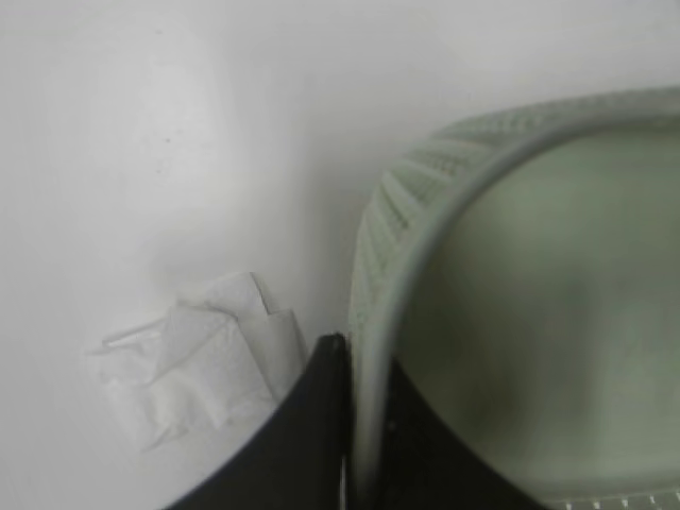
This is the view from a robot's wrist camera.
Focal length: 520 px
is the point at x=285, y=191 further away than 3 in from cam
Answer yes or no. Yes
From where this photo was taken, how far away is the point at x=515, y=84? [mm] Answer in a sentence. The z-distance from the camera to the point at x=515, y=84 is 192 mm.
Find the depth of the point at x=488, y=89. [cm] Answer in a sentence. The distance between the lens and the point at x=488, y=89 is 19.1 cm.
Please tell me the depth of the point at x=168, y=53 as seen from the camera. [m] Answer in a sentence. The depth of the point at x=168, y=53 is 0.175 m.
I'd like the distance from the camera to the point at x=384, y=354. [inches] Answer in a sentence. Looking through the camera, the point at x=384, y=354 is about 4.2 in away.
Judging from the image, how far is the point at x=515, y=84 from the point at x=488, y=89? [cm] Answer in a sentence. The distance separating the point at x=515, y=84 and the point at x=488, y=89 is roughly 1.1 cm.
